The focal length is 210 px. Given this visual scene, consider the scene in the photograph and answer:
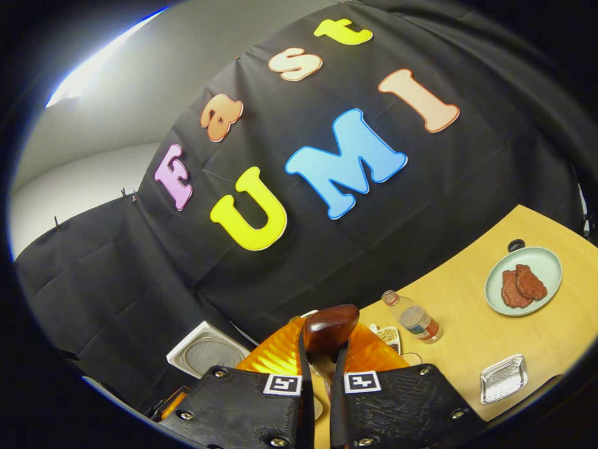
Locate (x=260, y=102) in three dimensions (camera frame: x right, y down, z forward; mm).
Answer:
(-178, -578, 741)

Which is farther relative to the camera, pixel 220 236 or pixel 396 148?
pixel 220 236

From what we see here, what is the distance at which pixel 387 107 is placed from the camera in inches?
23.07

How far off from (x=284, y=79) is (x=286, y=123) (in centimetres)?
24.7

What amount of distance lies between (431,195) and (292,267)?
625mm

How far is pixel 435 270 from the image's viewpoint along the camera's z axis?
23.01 inches

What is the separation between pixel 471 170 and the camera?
1.708 ft

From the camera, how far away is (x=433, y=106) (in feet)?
1.675

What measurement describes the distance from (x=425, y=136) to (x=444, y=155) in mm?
98

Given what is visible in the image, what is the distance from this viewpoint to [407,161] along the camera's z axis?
615mm

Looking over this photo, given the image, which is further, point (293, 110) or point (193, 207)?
point (193, 207)

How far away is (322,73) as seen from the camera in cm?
62.7

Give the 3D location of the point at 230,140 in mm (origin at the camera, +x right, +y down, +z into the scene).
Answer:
(-308, -410, 824)

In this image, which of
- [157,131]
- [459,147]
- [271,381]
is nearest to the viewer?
[271,381]

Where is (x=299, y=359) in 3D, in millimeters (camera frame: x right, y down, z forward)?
(-2, 74, 83)

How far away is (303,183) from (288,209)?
0.129 meters

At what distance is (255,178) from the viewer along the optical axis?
821 millimetres

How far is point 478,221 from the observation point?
0.554m

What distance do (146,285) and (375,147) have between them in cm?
139.3

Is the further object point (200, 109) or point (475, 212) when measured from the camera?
point (200, 109)

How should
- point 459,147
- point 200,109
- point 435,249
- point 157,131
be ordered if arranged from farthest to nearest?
1. point 157,131
2. point 200,109
3. point 435,249
4. point 459,147

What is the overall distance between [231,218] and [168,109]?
6.392 ft

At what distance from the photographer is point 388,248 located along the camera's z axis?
71.2cm
